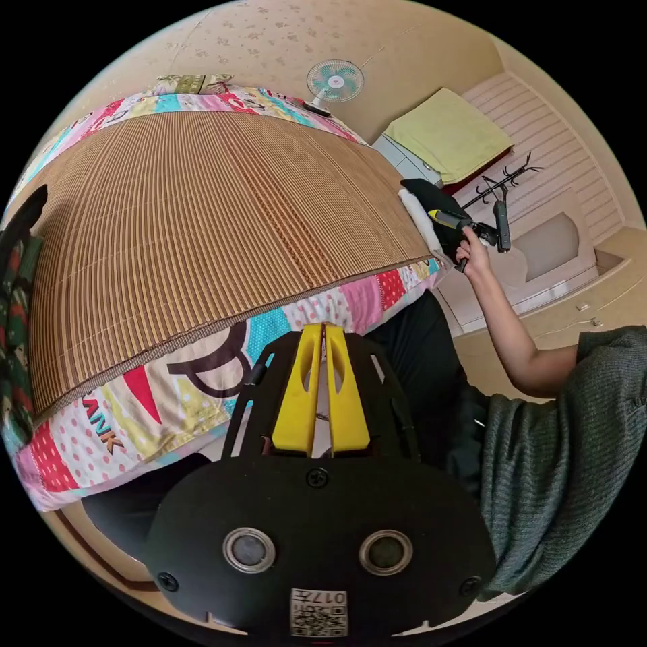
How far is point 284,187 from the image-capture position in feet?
1.318

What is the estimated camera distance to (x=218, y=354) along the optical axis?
23.5 centimetres

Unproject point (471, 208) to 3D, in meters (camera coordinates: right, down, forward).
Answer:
(1.698, -1.432, 1.544)

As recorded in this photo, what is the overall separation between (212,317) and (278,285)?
0.122 metres

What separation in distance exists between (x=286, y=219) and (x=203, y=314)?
0.896 feet

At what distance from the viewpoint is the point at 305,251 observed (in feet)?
1.209

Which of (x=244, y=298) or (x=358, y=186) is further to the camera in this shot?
(x=358, y=186)

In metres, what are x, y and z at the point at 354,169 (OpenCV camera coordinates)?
(0.125, -0.715, 0.654)

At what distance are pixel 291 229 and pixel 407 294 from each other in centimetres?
37.4

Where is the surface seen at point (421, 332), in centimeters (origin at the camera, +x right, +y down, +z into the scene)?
(27.9, 0.5, 51.6)

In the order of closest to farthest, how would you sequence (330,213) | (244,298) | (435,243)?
(244,298), (330,213), (435,243)

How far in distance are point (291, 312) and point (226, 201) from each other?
28.2 centimetres

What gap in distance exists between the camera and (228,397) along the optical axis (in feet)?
0.778

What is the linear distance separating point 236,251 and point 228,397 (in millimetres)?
238

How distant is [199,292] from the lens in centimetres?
24.1

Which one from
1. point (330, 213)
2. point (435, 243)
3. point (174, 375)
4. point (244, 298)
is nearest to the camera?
point (174, 375)

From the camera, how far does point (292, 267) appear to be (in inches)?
13.46

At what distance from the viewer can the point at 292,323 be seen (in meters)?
0.302

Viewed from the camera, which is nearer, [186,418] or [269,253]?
[186,418]

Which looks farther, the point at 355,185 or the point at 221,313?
the point at 355,185

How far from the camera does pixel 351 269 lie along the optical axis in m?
0.417

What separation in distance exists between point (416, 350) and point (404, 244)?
0.388 metres

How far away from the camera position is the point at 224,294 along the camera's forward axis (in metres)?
0.261
